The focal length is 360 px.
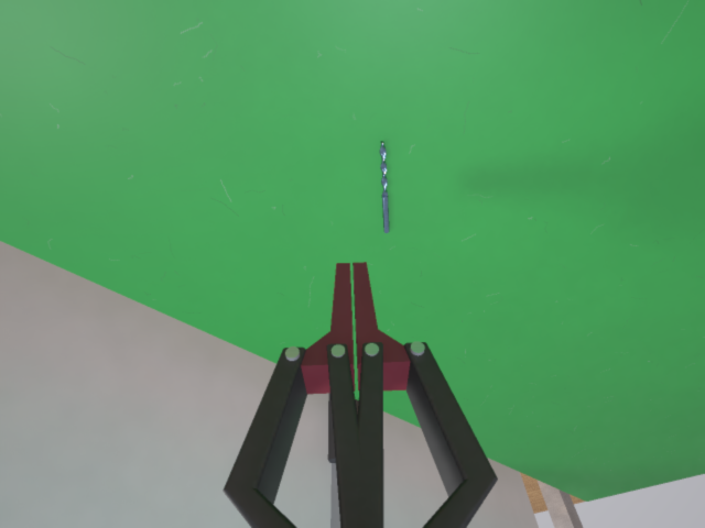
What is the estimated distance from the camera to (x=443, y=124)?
0.20 m

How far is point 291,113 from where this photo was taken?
192 millimetres

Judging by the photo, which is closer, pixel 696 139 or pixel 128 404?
pixel 696 139

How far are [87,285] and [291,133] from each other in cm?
32.1

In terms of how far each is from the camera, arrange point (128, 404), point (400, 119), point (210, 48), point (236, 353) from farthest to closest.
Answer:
1. point (236, 353)
2. point (128, 404)
3. point (400, 119)
4. point (210, 48)

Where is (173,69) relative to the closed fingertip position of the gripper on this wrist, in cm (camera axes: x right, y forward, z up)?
(-8.6, 1.3, 10.0)

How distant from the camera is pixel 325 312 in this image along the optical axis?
0.30m

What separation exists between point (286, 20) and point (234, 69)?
0.03m

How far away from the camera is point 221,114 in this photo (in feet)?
0.62

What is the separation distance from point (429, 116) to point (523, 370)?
297 mm

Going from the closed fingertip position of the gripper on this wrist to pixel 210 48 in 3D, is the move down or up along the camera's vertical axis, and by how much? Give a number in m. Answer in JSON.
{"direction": "up", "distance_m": 0.107}

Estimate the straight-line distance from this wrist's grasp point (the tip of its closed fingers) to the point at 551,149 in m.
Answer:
0.14

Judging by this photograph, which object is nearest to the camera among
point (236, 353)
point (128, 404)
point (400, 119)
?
point (400, 119)

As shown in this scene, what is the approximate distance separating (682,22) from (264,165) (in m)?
0.22

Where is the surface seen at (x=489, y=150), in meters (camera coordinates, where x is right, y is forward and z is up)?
(0.079, 0.210, 0.066)

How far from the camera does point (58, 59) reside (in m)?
0.17

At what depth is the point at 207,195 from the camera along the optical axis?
0.22 metres

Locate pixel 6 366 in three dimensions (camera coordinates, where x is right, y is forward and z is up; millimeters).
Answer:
(-285, 299, -85)

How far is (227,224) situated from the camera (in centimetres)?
23.8

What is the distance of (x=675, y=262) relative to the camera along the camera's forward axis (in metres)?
0.28

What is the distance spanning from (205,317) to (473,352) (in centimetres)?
24.7

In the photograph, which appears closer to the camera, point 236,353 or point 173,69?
point 173,69

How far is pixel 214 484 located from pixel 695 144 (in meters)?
0.47

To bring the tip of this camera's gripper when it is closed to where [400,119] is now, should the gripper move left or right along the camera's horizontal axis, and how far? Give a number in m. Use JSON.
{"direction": "right", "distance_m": 0.026}

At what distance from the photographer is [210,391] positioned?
0.42 metres

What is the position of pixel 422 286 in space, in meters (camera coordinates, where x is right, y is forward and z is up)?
(0.055, 0.286, -0.018)
